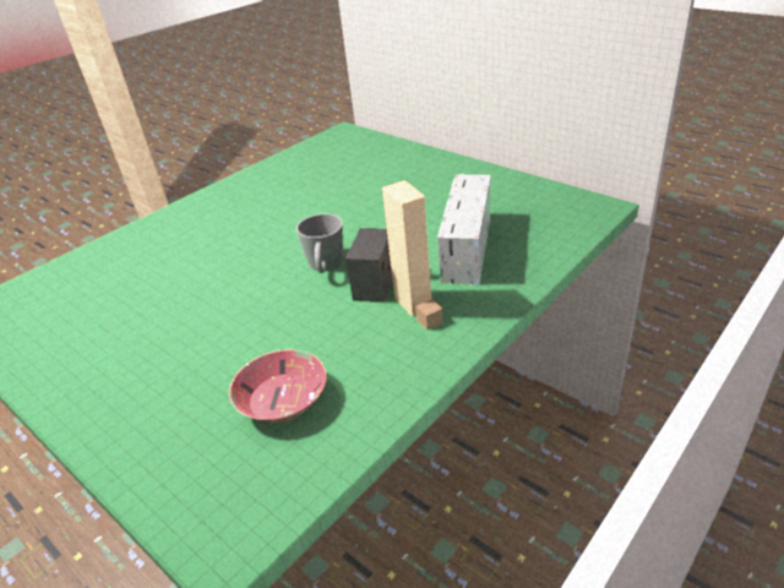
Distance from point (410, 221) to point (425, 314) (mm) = 139
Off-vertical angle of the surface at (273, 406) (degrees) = 90
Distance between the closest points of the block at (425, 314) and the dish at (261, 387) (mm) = 166
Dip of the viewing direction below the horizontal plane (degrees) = 37
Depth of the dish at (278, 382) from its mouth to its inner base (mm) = 27
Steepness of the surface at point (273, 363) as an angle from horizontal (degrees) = 56
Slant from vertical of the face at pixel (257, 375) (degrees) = 36
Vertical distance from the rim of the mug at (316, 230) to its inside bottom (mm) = 69
